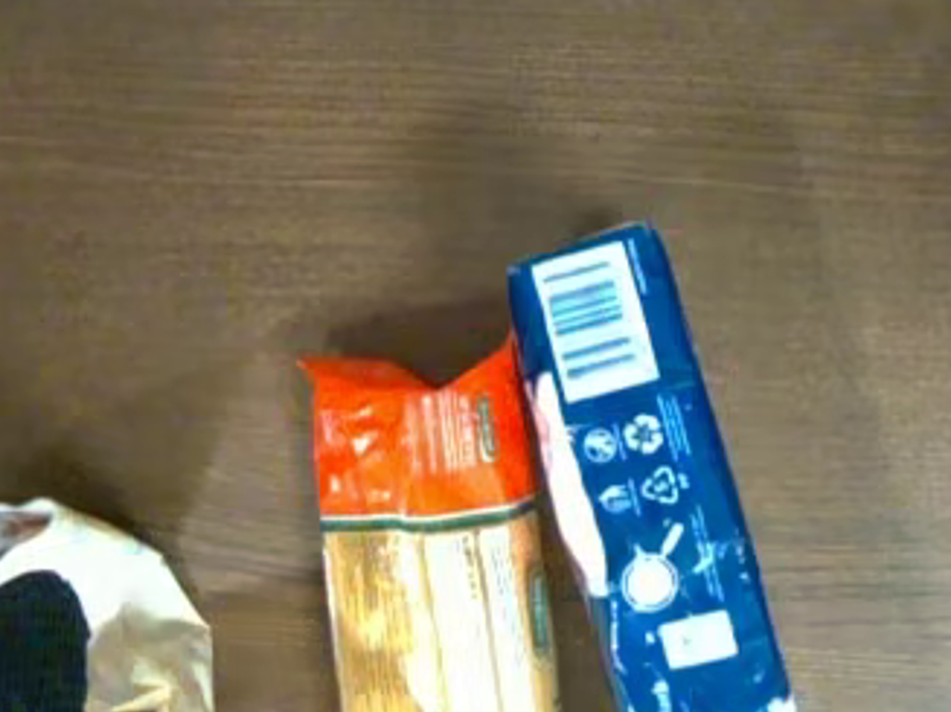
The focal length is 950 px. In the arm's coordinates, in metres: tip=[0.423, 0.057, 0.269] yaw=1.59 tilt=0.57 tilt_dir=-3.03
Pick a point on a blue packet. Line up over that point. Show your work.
Blue packet: at (635, 457)
Spot straight below the gripper: (633, 468)
Gap right in the picture ≈ 0.000 m
Gap up in the picture ≈ 0.003 m
Picture right, in the arm's axes = (cos(yaw), sin(yaw)) = (cos(1.59), sin(1.59)) = (-0.019, 1.000)
Picture up, in the arm's axes = (-sin(yaw), cos(yaw)) = (-1.000, -0.019)
Move = gap right × picture right + gap up × picture up = 0.000 × (-0.019, 1.000) + 0.003 × (-1.000, -0.019) = (-0.003, 0.000) m
New position = tip + move = (0.423, 0.057) + (-0.003, 0.000) = (0.420, 0.057) m
Length of the move = √((-0.003)² + 0.000²) = 0.003 m
Already lined up (within 0.02 m)? 0.003 < 0.02, so yes
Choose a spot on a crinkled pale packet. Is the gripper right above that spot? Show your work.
Crinkled pale packet: at (1, 544)
Spot straight below the gripper: (633, 468)
Gap right in the picture ≈ -0.224 m
Gap up in the picture ≈ -0.033 m
Picture right, in the arm's axes = (cos(yaw), sin(yaw)) = (cos(1.59), sin(1.59)) = (-0.019, 1.000)
Picture up, in the arm's axes = (-sin(yaw), cos(yaw)) = (-1.000, -0.019)
Move = gap right × picture right + gap up × picture up = -0.224 × (-0.019, 1.000) + (-0.033) × (-1.000, -0.019) = (0.037, -0.223) m
New position = tip + move = (0.423, 0.057) + (0.037, -0.223) = (0.460, -0.166) m
Length of the move = √(0.037² + (-0.223)²) = 0.226 m
Lined up (within 0.02 m)? 0.226 ≥ 0.02, so no
